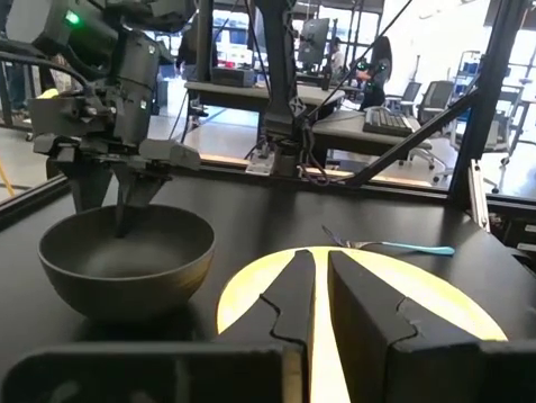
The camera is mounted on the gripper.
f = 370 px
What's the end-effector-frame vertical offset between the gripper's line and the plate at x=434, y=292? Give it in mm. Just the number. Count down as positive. +173
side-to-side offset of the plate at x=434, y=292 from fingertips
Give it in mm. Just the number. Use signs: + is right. +150
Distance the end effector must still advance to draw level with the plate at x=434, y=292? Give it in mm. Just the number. 251
